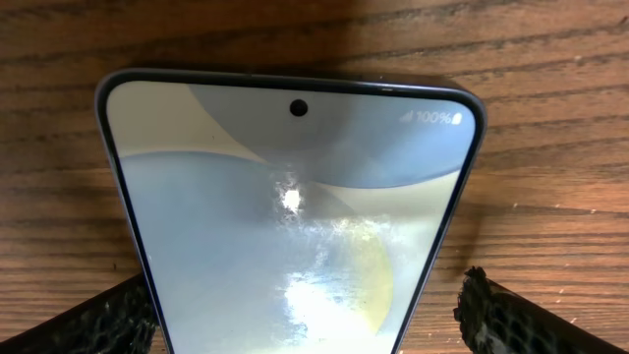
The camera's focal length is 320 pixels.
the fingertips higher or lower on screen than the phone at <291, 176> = lower
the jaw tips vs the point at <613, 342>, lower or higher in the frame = higher
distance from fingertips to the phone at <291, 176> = 41 mm
